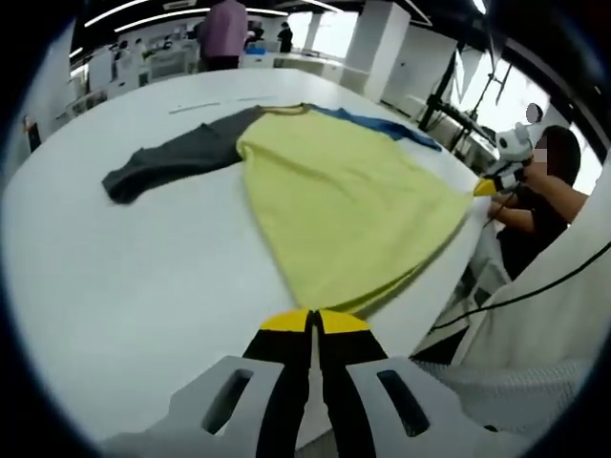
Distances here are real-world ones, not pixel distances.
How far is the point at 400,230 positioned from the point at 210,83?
29.13 inches

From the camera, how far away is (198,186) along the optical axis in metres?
0.205

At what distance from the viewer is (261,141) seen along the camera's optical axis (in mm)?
285

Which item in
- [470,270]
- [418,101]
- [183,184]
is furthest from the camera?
[418,101]

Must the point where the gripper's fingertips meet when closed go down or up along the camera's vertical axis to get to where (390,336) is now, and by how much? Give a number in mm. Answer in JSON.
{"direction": "down", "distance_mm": 44}

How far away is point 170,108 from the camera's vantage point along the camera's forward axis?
0.338m

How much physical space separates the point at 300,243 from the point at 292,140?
194 millimetres

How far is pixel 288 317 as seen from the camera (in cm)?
9.5

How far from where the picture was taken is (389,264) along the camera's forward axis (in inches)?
7.54

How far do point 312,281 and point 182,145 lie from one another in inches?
10.73

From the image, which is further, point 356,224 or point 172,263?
point 356,224

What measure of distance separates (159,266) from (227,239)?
0.232 feet

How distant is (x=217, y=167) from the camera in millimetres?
231

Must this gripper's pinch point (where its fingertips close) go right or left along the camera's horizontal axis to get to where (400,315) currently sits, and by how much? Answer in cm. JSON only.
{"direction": "right", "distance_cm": 8.2}

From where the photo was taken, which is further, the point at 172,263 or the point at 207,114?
the point at 207,114

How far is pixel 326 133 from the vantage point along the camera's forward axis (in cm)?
35.3

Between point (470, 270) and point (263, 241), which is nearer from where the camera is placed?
point (263, 241)

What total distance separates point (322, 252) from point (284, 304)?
61 mm

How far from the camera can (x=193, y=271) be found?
14.6cm

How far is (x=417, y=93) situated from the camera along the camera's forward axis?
343.6 cm

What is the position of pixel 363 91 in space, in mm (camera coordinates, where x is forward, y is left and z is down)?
(3324, -988, -2697)

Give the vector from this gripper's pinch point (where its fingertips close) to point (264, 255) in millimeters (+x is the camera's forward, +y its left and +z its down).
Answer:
(49, 40, -25)

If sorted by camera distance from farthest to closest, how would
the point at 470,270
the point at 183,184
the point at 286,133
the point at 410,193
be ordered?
the point at 470,270
the point at 286,133
the point at 410,193
the point at 183,184

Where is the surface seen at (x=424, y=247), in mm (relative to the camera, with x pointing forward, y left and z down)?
(217, -133, 26)

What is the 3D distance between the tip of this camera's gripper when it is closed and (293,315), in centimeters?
2.8

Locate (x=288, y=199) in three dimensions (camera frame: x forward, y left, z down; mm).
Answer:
(220, 27, -29)
